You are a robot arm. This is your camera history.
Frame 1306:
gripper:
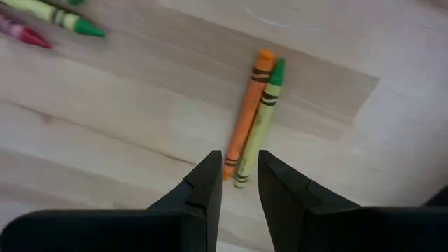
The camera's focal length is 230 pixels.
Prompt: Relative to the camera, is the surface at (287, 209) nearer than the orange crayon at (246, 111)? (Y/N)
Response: Y

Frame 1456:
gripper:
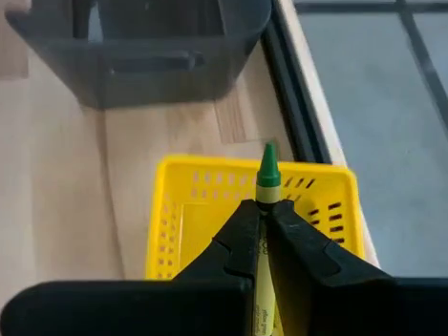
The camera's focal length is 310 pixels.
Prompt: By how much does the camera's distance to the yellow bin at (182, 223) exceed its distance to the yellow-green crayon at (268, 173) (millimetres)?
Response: My estimate is 101 mm.

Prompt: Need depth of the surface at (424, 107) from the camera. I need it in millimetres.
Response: About 1256 mm.

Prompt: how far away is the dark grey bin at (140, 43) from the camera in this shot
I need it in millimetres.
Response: 161 mm from the camera.

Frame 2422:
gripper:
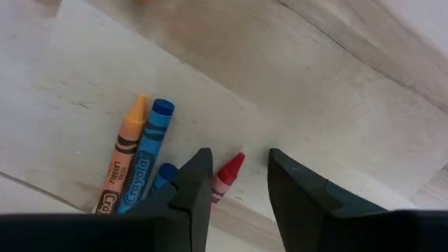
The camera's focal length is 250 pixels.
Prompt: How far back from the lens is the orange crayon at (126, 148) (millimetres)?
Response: That's 107 mm.

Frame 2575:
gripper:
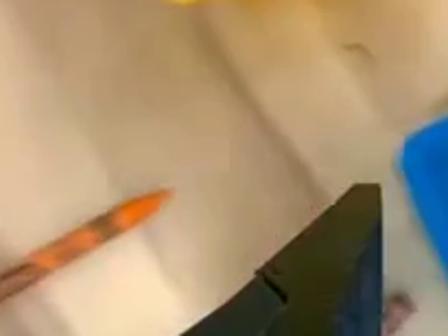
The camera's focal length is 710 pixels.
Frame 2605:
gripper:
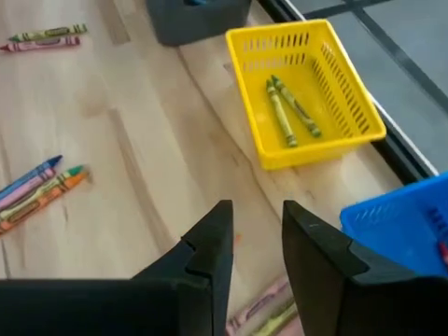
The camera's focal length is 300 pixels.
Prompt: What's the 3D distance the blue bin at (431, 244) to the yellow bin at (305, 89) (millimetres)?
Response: About 199 mm, straight-line.

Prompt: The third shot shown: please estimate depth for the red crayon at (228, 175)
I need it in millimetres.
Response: About 115 mm from the camera.

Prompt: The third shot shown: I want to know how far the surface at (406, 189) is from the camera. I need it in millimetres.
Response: It's 121 mm away.

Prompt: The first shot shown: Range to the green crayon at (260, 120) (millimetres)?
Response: It's about 135 mm away.

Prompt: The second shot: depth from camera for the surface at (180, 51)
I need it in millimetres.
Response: 175 mm.

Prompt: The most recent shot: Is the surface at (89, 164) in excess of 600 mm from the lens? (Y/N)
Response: N

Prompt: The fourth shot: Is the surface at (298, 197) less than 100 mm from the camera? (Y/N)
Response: N

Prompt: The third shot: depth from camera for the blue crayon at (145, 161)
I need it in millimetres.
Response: It's roughly 108 mm from the lens.

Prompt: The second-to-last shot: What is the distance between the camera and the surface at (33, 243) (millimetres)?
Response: Close to 256 mm.

